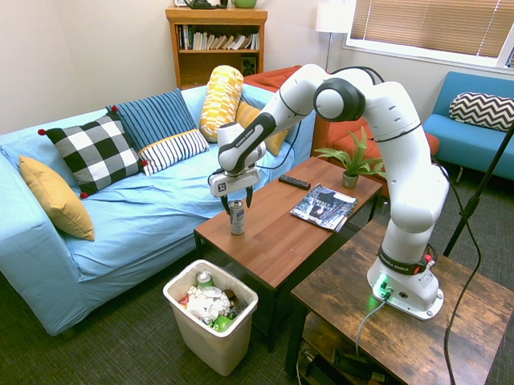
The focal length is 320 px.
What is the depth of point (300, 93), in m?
0.828
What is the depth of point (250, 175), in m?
1.209
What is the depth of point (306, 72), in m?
0.810
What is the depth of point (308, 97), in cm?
82.9
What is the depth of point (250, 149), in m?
0.944
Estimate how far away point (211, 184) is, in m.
1.148
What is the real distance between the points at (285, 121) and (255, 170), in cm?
34.4
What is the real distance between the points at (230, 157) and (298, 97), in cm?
27.8
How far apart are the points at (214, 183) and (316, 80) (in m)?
0.517
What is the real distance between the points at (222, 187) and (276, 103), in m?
0.406
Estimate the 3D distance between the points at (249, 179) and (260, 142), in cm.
30.5
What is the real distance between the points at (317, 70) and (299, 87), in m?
0.059
